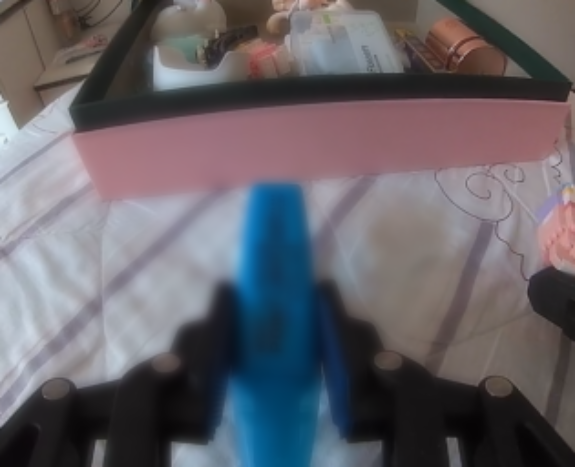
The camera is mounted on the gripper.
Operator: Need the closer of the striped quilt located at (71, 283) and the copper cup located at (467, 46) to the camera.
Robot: the striped quilt
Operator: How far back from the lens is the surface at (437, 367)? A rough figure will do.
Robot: 13 centimeters
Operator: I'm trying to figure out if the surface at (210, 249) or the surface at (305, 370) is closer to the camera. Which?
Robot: the surface at (305, 370)
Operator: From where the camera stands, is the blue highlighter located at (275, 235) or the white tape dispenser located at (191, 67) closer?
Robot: the blue highlighter
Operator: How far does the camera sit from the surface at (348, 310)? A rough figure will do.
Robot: 15 centimeters
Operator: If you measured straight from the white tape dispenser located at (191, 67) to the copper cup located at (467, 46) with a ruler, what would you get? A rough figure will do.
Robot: 19 centimeters
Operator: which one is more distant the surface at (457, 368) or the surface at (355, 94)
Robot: the surface at (355, 94)
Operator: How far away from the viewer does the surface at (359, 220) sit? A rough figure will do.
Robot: 18 centimeters
